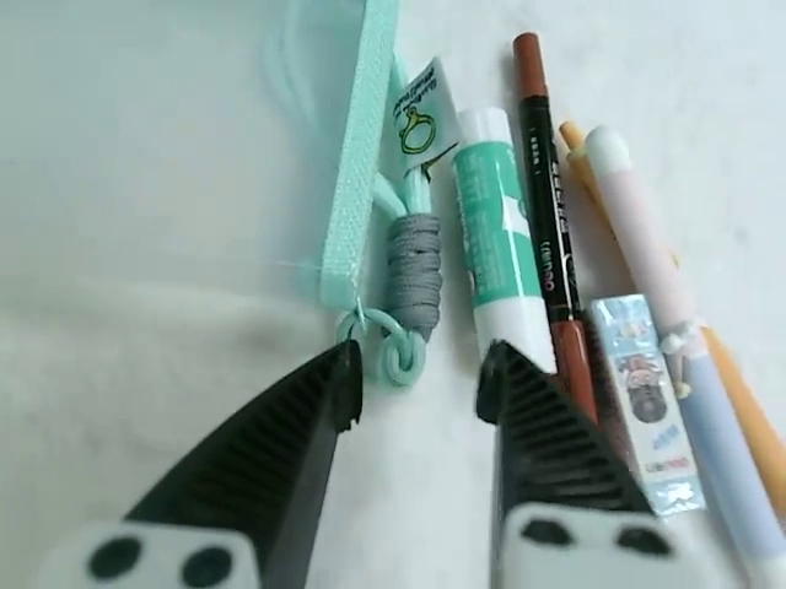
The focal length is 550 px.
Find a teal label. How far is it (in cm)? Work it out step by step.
Pixel: (498, 244)
Opposite edges: (481, 143), (507, 297)
Apparent span = √((507 - 481)² + (297 - 143)²) = 156 px
Real span ≈ 4.6 cm
Depth = focal length × real span / apparent span = 550 × 4.6 / 156 = 16.2 cm
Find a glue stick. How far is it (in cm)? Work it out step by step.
Pixel: (509, 303)
Opposite edges: (464, 250), (530, 238)
Apparent span = √((530 - 464)² + (250 - 238)²) = 67 px
Real span ≈ 1.9 cm
Depth = focal length × real span / apparent span = 550 × 1.9 / 67 = 15.6 cm
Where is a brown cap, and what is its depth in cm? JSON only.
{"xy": [525, 46], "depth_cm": 18.5}
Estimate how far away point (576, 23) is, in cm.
19.9
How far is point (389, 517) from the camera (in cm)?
15.0
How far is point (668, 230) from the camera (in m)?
0.180
